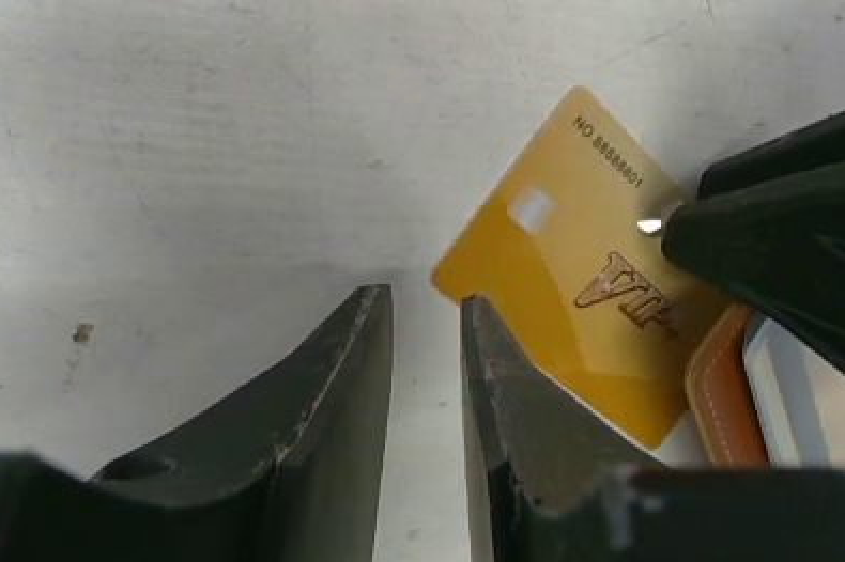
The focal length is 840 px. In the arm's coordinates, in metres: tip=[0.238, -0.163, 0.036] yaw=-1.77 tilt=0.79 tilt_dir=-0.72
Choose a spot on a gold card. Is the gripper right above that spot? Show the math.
Gold card: at (587, 291)
Spot straight below the gripper: (374, 274)
Error right in the image ≈ 0.052 m
Error up in the image ≈ -0.011 m
Image right, in the arm's axes = (cos(yaw), sin(yaw)) = (cos(-1.77), sin(-1.77)) = (-0.198, -0.980)
Image up, in the arm's axes = (-sin(yaw), cos(yaw)) = (0.980, -0.198)
Move = error right * image right + error up * image up = 0.052 * (-0.198, -0.980) + (-0.011) * (0.980, -0.198) = (-0.021, -0.049) m
Target = tip + move = (0.238, -0.163) + (-0.021, -0.049) = (0.217, -0.212) m
Length of the move = sqrt((-0.021)^2 + (-0.049)^2) = 0.053 m
Lined up (within 0.02 m)? 0.053 >= 0.02, so no
